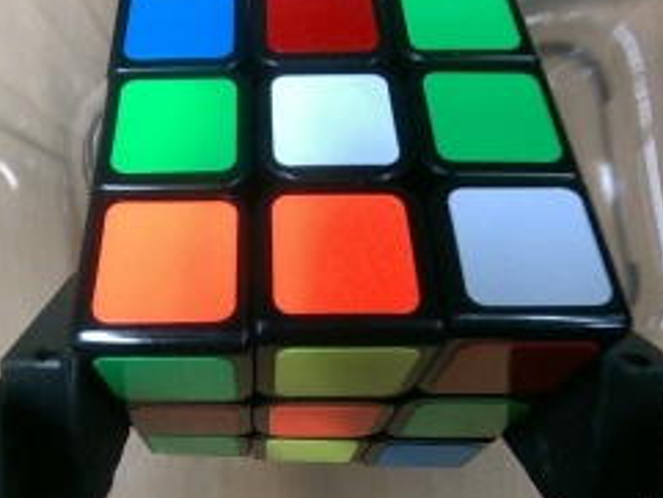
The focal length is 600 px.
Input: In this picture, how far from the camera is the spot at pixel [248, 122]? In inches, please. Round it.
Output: 3in
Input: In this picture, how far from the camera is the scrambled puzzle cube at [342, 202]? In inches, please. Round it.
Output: 3in
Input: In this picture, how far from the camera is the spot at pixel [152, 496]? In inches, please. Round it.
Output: 8in
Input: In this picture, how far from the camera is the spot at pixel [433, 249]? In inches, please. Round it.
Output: 3in
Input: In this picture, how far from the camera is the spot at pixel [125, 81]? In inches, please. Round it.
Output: 3in
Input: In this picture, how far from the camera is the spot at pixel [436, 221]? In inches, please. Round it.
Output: 3in
